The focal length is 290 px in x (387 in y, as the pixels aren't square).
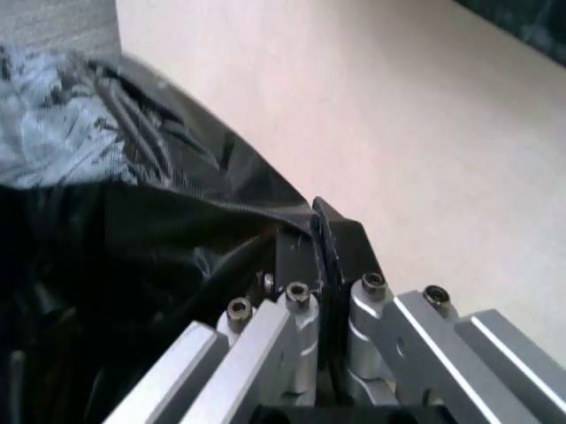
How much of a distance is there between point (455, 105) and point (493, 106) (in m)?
0.033

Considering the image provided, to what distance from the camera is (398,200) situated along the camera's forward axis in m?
0.383

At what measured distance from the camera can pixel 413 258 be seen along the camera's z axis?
0.404 metres

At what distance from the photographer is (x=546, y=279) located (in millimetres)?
310

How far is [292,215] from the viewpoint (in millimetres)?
121

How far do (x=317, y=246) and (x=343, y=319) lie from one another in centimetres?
2.3

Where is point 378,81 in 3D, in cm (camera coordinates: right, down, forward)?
(11.9, -11.6, 33.8)

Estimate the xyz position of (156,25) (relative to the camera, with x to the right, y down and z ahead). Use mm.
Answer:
(-222, -255, 517)

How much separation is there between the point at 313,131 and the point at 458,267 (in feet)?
0.779

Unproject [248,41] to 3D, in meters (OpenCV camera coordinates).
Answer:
(-0.044, -0.188, 0.420)

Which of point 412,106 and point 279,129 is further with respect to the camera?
point 279,129

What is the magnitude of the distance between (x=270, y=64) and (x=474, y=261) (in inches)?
13.22

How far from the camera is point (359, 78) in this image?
1.147ft

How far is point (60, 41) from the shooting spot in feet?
2.274

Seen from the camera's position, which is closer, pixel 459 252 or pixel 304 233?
pixel 304 233

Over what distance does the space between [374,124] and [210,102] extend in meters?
0.297

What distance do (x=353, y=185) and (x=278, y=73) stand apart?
0.163 meters

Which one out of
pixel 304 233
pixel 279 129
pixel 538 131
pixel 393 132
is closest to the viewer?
pixel 304 233

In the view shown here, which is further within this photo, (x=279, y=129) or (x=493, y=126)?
(x=279, y=129)

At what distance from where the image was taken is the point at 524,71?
26.0cm

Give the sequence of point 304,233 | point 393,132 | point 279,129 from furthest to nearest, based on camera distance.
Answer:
point 279,129 > point 393,132 > point 304,233

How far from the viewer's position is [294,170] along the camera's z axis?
0.467 meters

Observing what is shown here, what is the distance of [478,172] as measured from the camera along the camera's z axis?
0.311 metres
